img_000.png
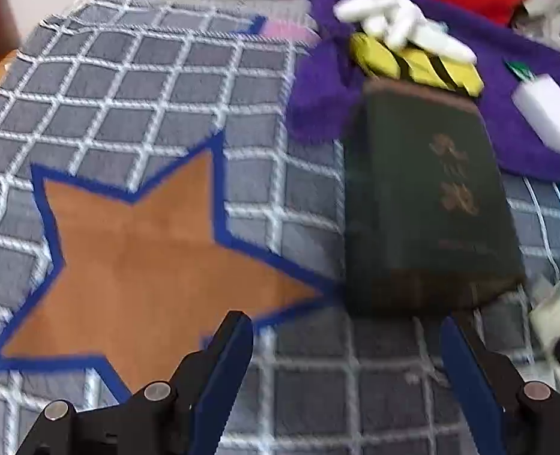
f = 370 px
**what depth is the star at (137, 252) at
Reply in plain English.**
0.184 m from the camera.

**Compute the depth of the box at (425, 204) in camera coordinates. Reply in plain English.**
It's about 0.153 m away.

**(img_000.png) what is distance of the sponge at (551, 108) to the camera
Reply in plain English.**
About 0.270 m.

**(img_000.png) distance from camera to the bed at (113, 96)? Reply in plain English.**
0.232 m from the camera.

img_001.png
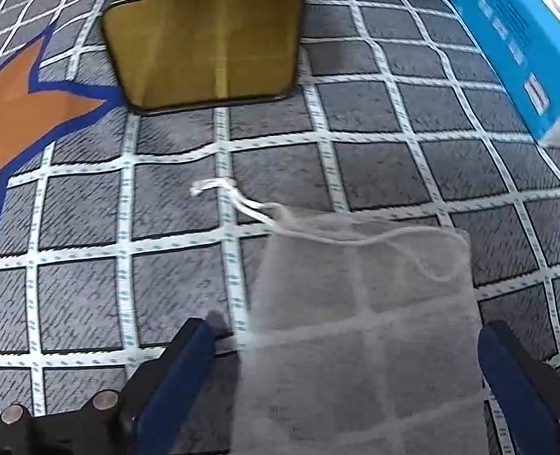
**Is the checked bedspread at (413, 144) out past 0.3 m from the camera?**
No

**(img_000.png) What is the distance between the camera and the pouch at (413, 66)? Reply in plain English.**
Roughly 0.244 m.

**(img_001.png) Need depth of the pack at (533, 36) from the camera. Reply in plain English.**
Looks like 0.147 m.

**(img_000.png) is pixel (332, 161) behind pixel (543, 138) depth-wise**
No

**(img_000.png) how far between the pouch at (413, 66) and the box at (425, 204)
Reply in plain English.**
~0.148 m

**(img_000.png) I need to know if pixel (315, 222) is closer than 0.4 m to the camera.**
Yes

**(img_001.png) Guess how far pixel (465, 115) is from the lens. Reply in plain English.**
Approximately 0.170 m.

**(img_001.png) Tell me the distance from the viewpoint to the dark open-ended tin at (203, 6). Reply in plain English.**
That's 0.116 m.

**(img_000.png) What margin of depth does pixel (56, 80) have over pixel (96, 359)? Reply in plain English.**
Around 0.073 m deeper.

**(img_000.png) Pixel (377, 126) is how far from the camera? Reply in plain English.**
Its depth is about 0.176 m.

